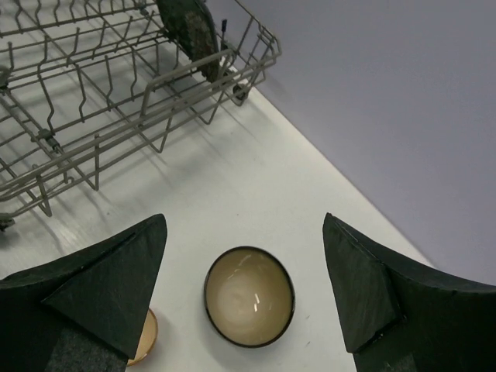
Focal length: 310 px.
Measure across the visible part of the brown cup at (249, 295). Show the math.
Physical span ≈ 12.3 cm
Endpoints: (249, 246), (249, 347)
Apparent span = 347 - 246 = 101 px
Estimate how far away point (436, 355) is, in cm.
6.0
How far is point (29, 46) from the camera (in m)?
0.483
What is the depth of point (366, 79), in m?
0.527
